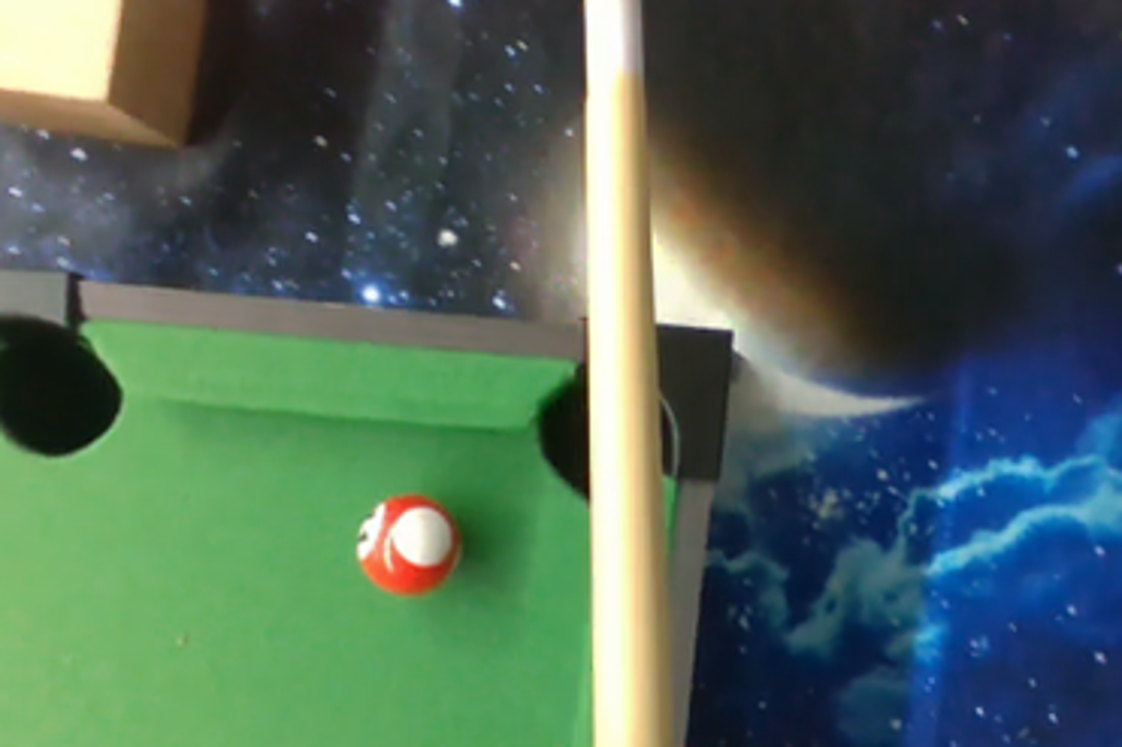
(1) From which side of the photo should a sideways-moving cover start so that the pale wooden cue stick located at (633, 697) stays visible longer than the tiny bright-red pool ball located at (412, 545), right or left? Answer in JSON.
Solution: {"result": "left"}
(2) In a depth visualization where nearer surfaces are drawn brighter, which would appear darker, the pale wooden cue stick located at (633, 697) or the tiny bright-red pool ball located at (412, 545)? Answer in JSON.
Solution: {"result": "the tiny bright-red pool ball"}
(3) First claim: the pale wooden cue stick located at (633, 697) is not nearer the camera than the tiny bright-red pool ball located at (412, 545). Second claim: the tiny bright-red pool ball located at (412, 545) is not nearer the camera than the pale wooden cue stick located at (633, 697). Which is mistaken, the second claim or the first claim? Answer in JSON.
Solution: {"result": "the first claim"}
